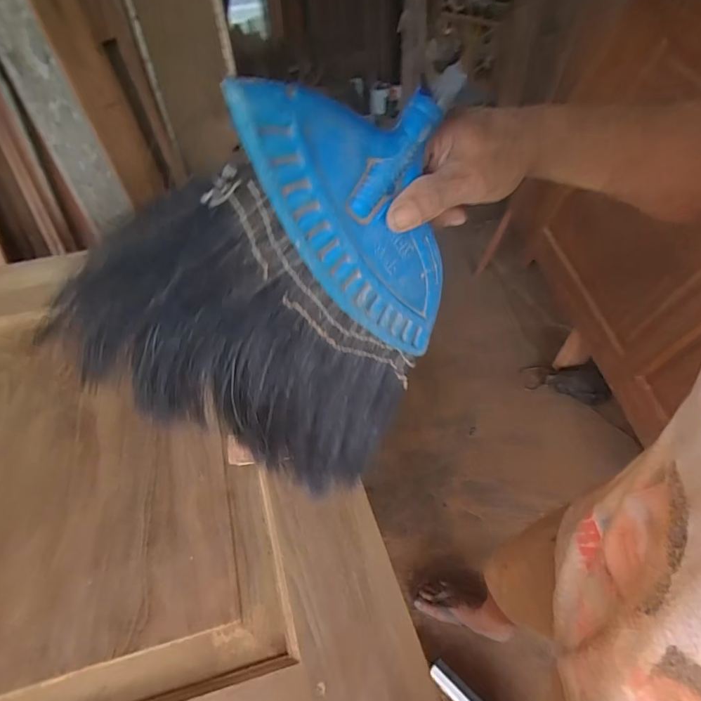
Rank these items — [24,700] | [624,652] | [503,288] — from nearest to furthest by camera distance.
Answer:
[624,652]
[24,700]
[503,288]

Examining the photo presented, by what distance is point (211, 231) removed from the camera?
0.791 feet

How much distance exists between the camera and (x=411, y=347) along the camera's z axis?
38.2 centimetres

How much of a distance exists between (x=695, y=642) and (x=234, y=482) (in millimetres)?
411

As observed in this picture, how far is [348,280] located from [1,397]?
2.001ft

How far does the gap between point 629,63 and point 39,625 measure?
1.71 meters

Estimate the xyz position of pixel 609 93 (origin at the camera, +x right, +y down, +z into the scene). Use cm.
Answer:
(73.0, -72.9, 128.6)

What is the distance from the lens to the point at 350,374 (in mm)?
361

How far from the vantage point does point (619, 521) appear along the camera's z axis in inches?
14.12

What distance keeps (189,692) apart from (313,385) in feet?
0.94

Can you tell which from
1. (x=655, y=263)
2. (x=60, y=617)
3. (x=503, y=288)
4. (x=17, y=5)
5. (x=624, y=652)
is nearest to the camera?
(x=624, y=652)

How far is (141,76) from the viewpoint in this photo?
1.89 meters

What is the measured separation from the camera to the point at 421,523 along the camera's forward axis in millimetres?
1314

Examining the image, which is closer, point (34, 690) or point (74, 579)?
point (34, 690)

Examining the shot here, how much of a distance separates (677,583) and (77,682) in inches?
18.38

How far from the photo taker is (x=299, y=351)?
322mm

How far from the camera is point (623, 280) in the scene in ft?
4.08

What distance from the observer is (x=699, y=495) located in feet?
0.81

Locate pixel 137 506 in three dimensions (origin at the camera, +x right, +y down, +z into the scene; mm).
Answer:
(-243, 178, 479)

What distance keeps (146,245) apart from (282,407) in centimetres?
15.6

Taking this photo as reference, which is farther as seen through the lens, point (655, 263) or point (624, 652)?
point (655, 263)

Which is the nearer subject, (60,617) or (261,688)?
(261,688)

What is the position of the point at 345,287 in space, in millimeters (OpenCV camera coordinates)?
(-4, -45, 311)
